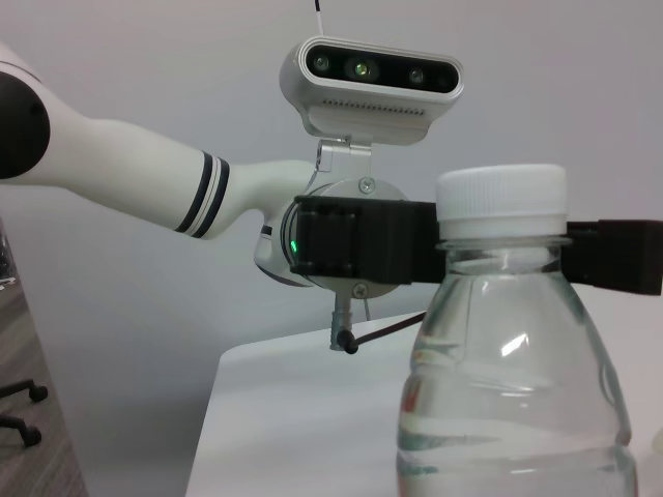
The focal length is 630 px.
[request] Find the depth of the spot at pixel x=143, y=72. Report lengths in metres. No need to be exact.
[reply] 0.72
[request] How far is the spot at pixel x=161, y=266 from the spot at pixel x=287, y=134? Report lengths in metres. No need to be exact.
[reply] 0.22
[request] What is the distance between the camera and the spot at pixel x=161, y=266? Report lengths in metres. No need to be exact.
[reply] 0.77
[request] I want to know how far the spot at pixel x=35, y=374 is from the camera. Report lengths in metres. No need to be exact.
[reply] 2.24
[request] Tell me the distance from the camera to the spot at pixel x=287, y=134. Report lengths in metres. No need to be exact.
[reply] 0.75
